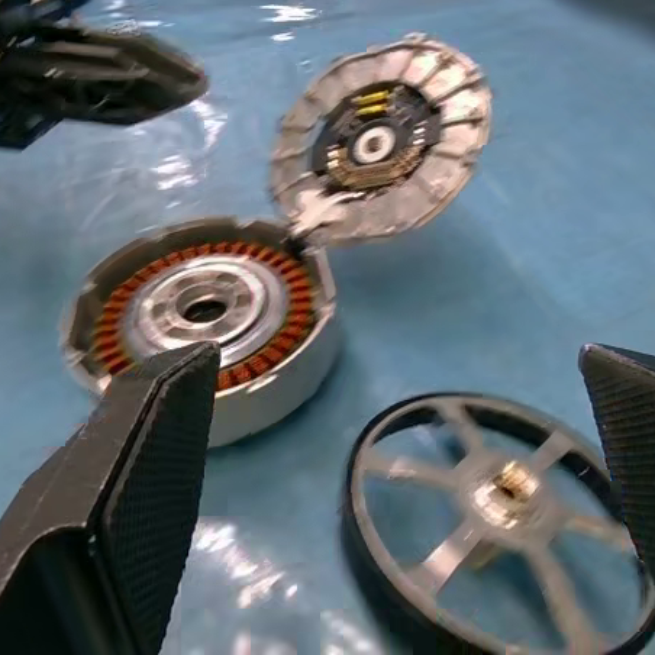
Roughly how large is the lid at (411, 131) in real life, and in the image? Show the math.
Real size ≈ 9.2 cm
Edge pixels: (270, 178), (488, 106)
Size in pixels = √((488 - 270)² + (178 - 106)²) = 230 px
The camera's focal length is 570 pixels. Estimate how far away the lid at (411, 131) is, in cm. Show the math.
Depth = focal length · real size / size in pixels = 570 · 9.2 / 230 = 22.8 cm
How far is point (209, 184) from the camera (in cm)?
32.1
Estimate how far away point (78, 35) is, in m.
0.226
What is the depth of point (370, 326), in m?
0.237
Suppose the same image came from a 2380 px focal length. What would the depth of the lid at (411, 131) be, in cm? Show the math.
Depth = focal length · real size / size in pixels = 2380 · 9.2 / 230 = 95.2 cm
